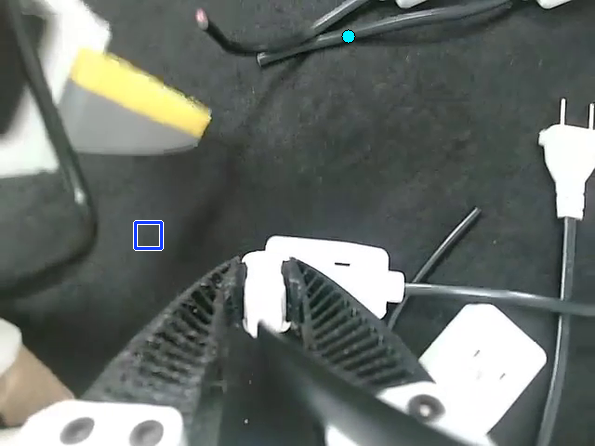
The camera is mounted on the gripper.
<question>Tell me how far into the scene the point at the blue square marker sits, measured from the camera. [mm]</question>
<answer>189</answer>
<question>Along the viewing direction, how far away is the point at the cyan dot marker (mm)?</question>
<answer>206</answer>
